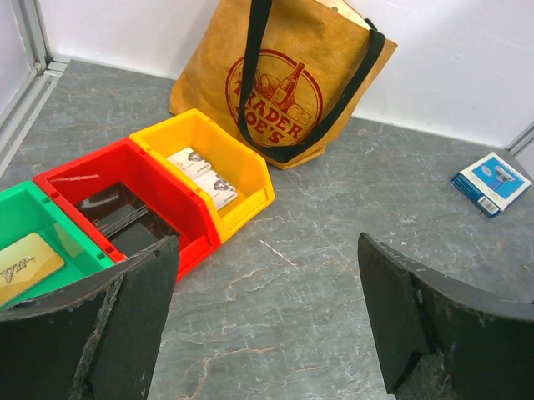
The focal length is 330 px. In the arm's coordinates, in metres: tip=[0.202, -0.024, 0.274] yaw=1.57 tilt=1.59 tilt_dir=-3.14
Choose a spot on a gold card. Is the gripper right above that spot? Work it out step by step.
Gold card: at (28, 260)
Where the gripper would land: (199, 380)
Offset right in the image ≈ -0.203 m
Offset up in the image ≈ 0.102 m
Image right, in the arm's axes = (cos(yaw), sin(yaw)) = (cos(1.57), sin(1.57)) = (0.001, 1.000)
Image up, in the arm's axes = (-sin(yaw), cos(yaw)) = (-1.000, 0.001)
Move = offset right · image right + offset up · image up = -0.203 · (0.001, 1.000) + 0.102 · (-1.000, 0.001) = (-0.102, -0.203) m
New position = tip + move = (0.202, -0.024) + (-0.102, -0.203) = (0.100, -0.227) m
Length of the move = √((-0.102)² + (-0.203)²) = 0.227 m
Lined up (within 0.02 m)? 0.227 ≥ 0.02, so no
